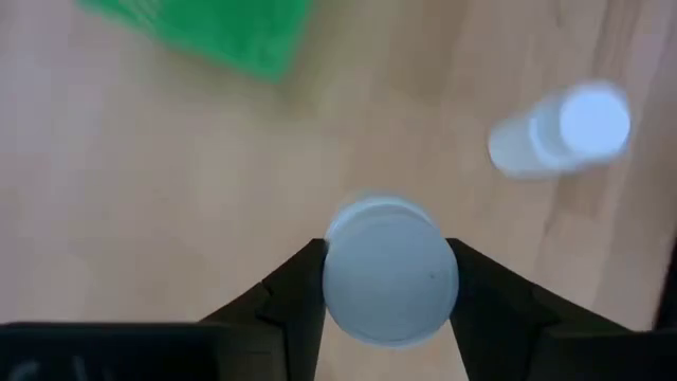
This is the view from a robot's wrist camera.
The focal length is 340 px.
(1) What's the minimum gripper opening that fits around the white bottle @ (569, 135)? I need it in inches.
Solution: 1.7
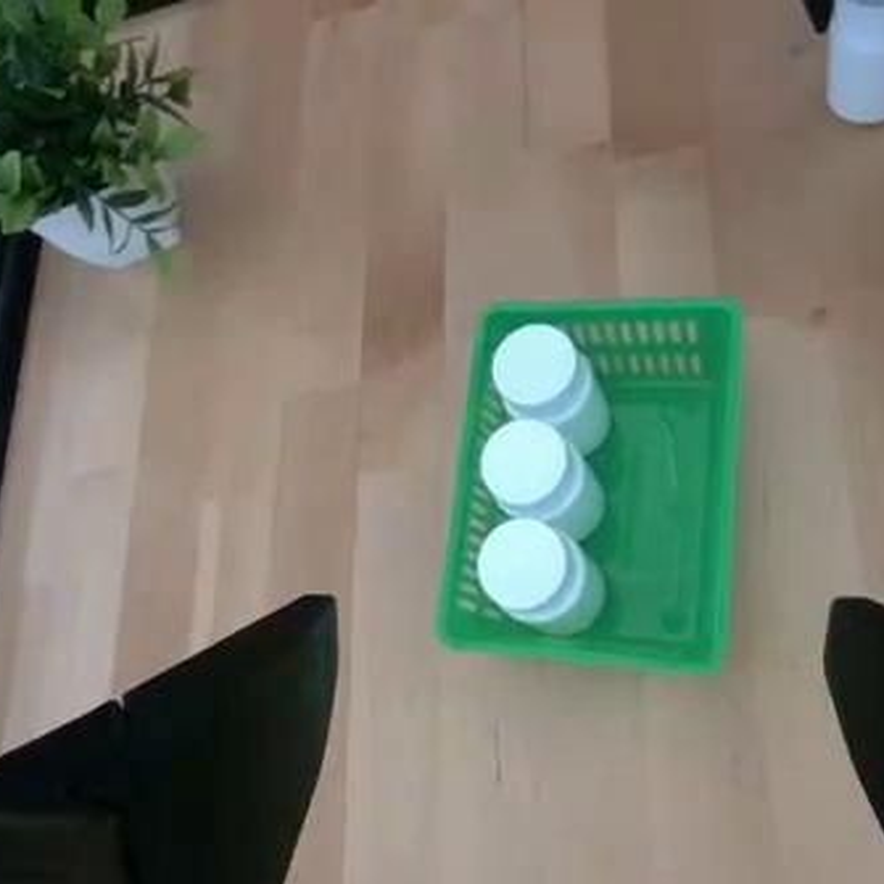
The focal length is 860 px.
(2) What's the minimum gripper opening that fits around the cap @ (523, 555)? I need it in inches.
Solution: 1.3
